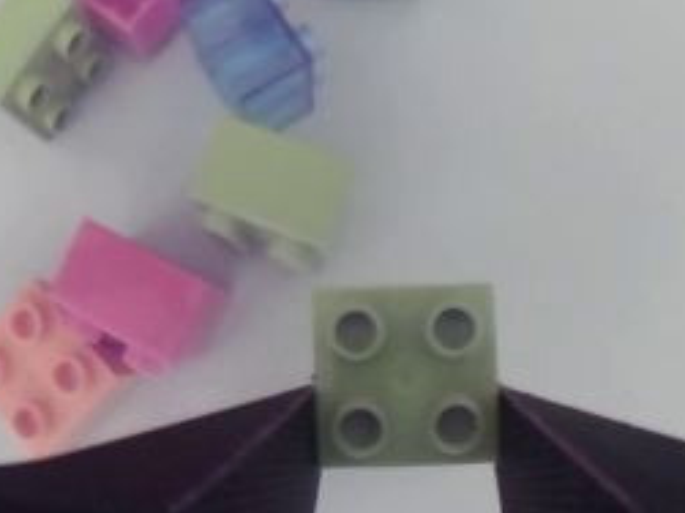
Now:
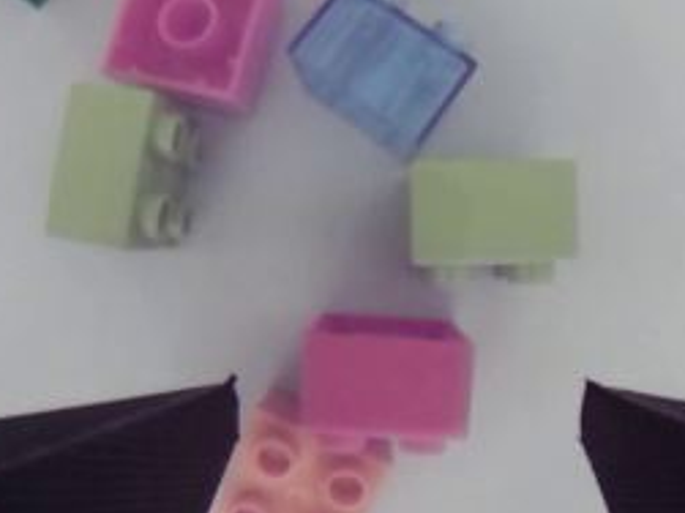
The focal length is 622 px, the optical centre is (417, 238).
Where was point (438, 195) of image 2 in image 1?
[229, 147]
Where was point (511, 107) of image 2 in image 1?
[355, 131]
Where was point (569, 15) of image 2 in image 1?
[442, 73]
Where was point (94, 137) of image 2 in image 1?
[19, 16]
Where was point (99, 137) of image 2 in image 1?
[22, 17]
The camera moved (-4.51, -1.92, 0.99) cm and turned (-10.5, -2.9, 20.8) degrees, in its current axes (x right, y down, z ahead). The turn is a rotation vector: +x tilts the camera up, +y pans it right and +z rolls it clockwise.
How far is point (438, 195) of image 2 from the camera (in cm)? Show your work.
Match in image 1: (229, 147)
Lens distortion: too large to triangulate
Estimated depth: about 11.2 cm
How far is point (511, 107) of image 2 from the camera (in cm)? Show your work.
Match in image 1: (355, 131)
Lens distortion: small
Corrected for the turn = (355, 131) rotated by (10.5, 2.9, -20.8) degrees = (328, 37)
Disparity in x = 328 - 511 = -183 px
Pixels from centre = 328 - 417 = -89 px
Depth = (focal length * move right - pixels from centre * move ahead) / disparity = (622 * (-4.51) - (-89) * 0.99) / (-183) = (-2805.22 - (-88.11)) / (-183) = -2717.11 / (-183) = 14.8 cm
